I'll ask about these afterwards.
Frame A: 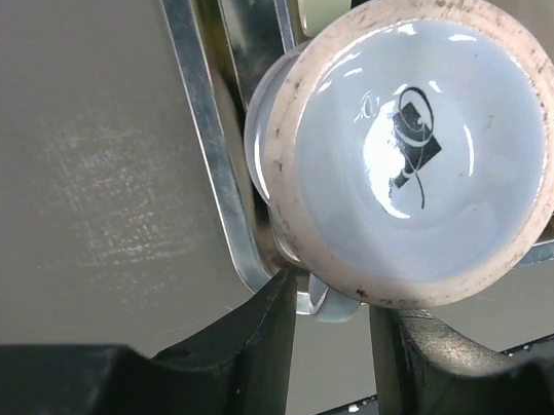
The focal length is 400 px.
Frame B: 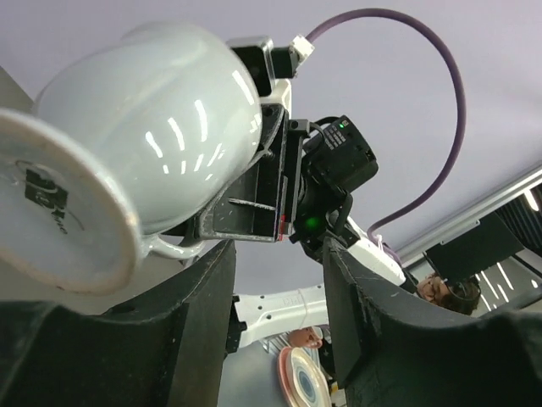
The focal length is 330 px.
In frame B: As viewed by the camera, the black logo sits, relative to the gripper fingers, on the left.
